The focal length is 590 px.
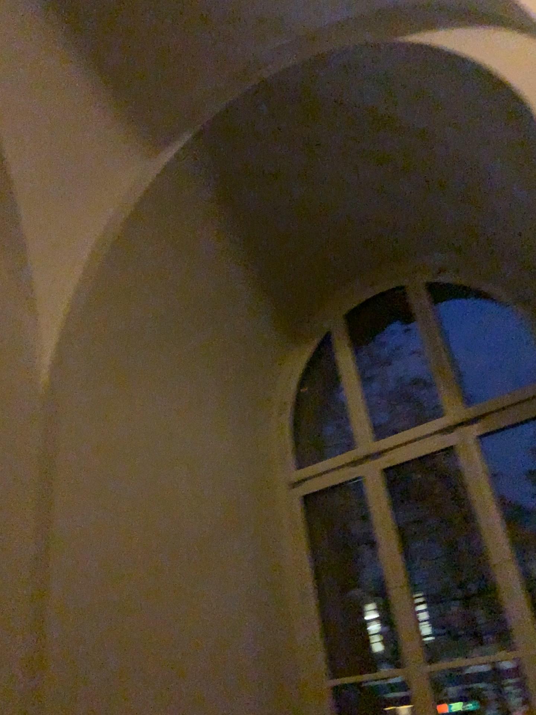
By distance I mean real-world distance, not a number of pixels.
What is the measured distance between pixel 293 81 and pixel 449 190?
2.85ft

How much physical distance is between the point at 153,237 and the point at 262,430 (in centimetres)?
139

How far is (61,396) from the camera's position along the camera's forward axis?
2895mm

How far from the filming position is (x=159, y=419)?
3252 mm

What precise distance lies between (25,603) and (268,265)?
215 cm

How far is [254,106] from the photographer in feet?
9.23

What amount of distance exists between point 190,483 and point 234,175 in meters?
1.65

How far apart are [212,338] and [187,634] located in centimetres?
161

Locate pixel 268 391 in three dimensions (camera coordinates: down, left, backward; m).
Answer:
(0.27, -0.01, -3.87)

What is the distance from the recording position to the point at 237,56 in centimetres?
274

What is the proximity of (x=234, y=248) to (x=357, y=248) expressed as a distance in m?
0.74

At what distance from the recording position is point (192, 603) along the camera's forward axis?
114 inches

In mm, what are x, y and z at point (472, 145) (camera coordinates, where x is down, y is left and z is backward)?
(-804, -806, -2334)

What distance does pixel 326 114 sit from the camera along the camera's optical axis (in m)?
2.73

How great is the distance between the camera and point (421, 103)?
93.1 inches

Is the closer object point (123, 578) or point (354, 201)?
point (123, 578)

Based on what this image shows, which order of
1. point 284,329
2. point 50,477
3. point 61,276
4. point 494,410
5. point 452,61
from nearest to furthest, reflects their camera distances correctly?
point 452,61 < point 50,477 < point 494,410 < point 61,276 < point 284,329

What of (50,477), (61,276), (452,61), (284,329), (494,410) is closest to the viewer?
(452,61)

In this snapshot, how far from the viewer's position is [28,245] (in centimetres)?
299

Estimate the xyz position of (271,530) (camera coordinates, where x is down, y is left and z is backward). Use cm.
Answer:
(104, -2, -342)

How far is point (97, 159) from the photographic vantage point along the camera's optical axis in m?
3.02

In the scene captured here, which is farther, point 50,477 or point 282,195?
point 282,195

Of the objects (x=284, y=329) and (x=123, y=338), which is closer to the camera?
(x=123, y=338)
